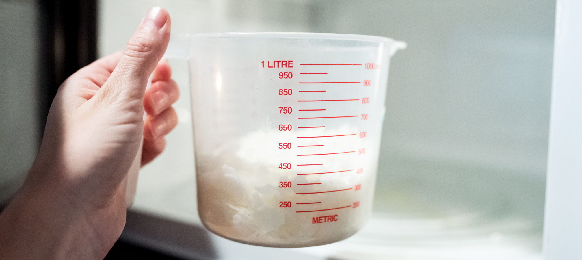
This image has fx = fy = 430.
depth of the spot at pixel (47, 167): 0.268 metres
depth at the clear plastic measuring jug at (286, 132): 0.253 metres
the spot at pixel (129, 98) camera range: 0.261 metres
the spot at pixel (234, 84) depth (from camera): 0.256 metres
